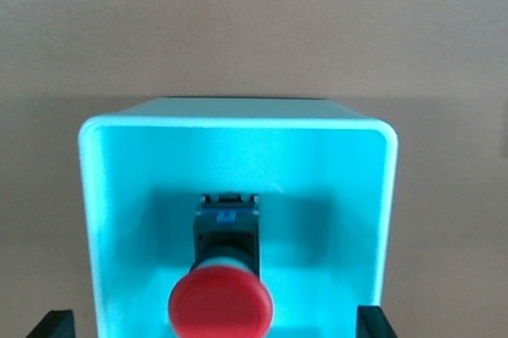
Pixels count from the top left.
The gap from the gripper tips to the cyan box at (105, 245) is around 50 millimeters.
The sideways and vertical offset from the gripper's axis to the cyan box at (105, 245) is 43 millimeters to the left and 22 millimeters up.
